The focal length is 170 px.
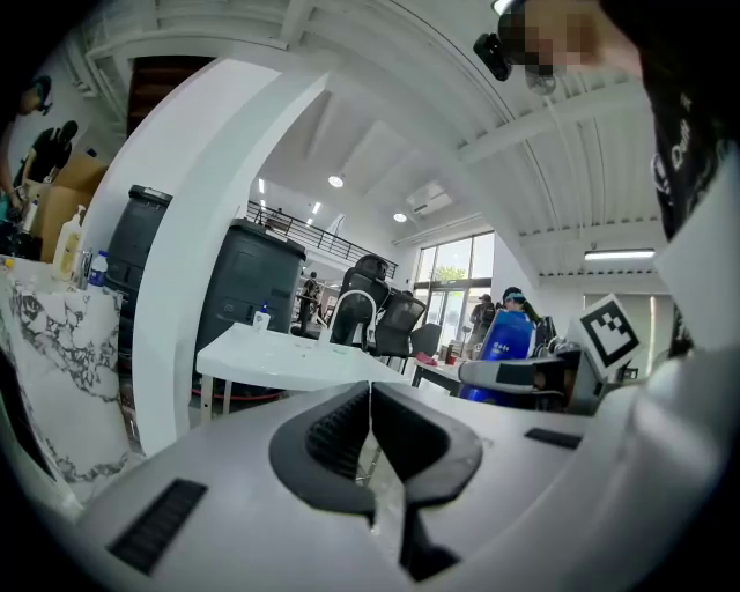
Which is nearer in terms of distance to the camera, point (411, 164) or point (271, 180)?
point (411, 164)

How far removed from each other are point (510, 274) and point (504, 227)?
274.1 centimetres

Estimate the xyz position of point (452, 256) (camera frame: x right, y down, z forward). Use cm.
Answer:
(310.9, -150.5, 615.8)

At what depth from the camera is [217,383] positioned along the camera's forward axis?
2.452 ft

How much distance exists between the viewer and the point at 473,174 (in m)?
1.559

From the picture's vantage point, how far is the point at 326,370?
57.7cm

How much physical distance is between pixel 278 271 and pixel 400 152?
5123mm

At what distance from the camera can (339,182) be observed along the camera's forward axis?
529.4cm

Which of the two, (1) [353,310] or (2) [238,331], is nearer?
(2) [238,331]

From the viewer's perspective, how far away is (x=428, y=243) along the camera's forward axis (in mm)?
7051

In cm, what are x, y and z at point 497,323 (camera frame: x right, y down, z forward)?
(15.9, 3.4, 18.9)

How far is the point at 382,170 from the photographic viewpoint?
4.780 metres

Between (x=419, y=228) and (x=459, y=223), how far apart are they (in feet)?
5.641

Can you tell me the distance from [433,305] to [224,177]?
668.7 centimetres

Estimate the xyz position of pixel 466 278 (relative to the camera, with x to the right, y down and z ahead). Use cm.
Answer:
(327.1, -60.5, 548.8)

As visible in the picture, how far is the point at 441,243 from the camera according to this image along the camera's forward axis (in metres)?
6.679

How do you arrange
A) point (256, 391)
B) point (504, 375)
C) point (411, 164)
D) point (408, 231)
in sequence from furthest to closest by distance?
point (408, 231) > point (411, 164) > point (256, 391) > point (504, 375)

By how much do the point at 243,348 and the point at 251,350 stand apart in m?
0.030

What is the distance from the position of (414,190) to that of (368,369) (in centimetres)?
607.2

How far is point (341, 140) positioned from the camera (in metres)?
4.044

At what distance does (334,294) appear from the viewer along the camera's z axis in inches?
264.41

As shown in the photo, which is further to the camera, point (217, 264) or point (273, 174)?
point (273, 174)

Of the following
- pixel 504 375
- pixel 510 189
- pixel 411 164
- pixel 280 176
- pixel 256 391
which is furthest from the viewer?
pixel 280 176
